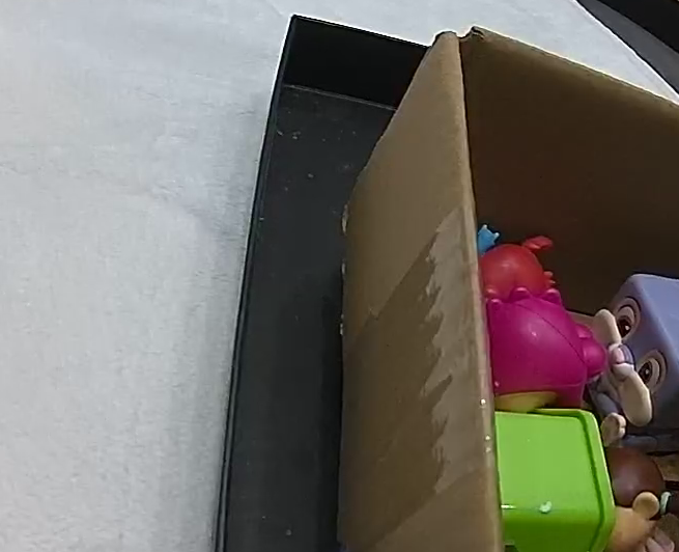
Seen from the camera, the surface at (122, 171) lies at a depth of 278 mm.
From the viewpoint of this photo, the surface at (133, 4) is 352 mm away.
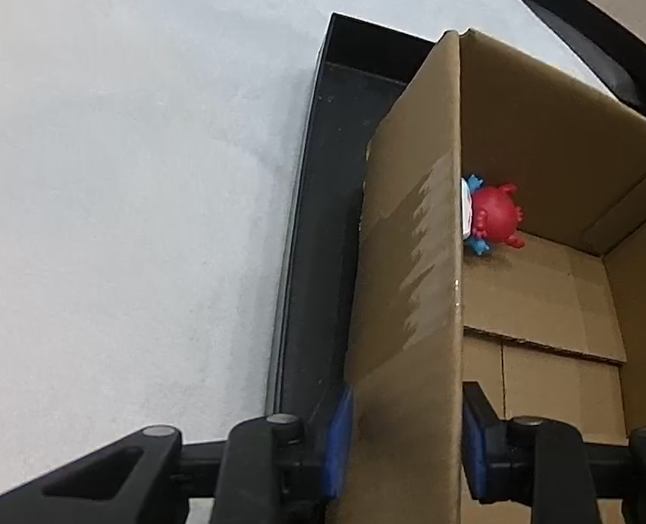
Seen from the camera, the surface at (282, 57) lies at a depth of 330 mm.
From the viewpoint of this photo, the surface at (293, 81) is 322 mm away.
